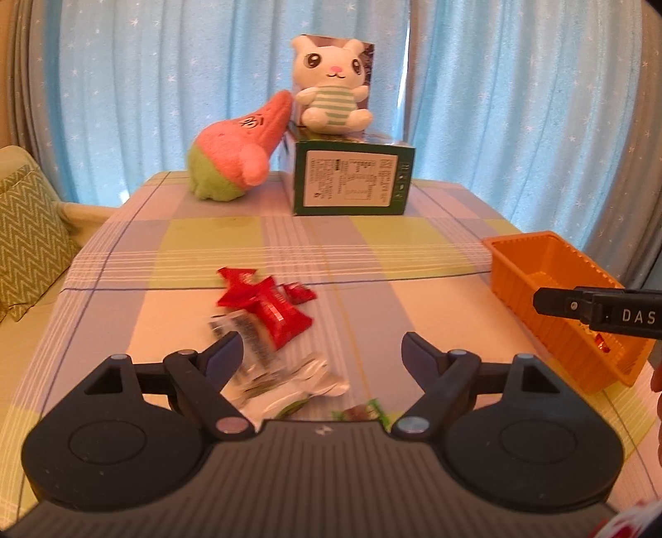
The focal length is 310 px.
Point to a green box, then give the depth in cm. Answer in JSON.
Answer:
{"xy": [352, 182], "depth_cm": 48.7}

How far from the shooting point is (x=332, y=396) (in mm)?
240

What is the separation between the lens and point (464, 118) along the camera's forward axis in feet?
2.35

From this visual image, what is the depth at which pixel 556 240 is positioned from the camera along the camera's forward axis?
1.350ft

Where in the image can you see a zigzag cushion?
(28, 236)

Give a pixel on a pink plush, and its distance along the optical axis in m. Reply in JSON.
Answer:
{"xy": [236, 153], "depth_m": 0.474}

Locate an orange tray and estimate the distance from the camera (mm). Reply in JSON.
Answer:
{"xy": [523, 299], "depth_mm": 317}

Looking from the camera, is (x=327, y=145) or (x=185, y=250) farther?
(x=327, y=145)

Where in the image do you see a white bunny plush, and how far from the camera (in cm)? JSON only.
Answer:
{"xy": [329, 88], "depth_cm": 43.0}

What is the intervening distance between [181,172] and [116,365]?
67.4 cm

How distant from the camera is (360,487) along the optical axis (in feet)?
0.14

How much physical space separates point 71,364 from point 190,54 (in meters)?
0.78

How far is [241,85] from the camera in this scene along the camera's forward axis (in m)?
0.73

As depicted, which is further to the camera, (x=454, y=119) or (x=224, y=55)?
(x=454, y=119)

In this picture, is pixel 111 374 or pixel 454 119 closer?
pixel 111 374

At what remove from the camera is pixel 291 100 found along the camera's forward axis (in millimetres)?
520

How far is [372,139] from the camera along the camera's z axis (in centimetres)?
49.0

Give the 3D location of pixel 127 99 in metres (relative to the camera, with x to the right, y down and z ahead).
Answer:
(-0.621, -0.517, 0.739)

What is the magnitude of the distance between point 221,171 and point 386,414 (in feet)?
1.41

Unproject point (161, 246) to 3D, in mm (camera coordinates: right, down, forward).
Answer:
(-224, -21, 388)

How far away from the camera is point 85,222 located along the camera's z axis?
830mm

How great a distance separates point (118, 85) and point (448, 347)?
3.641 ft
